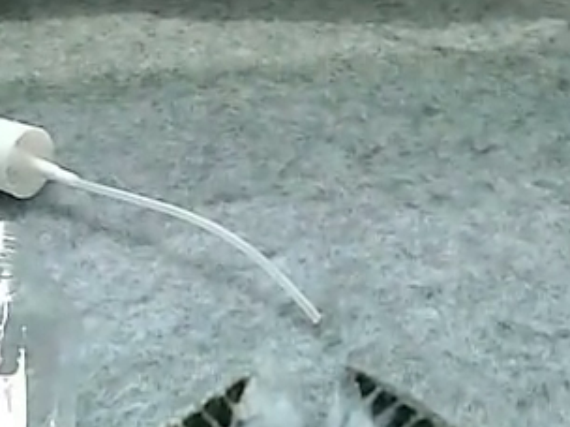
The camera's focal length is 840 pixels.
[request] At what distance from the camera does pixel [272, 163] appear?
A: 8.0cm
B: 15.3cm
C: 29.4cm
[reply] C
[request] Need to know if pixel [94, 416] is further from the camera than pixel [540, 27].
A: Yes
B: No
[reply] B
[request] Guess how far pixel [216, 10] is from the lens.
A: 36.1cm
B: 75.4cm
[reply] A
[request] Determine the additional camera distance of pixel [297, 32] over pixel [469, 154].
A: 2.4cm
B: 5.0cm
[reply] B
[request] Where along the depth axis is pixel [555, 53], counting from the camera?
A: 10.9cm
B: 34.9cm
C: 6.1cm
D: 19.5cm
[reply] B
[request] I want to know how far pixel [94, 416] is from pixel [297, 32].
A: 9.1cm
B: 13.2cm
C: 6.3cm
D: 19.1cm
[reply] D
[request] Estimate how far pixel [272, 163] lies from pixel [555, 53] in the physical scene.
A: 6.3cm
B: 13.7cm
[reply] B
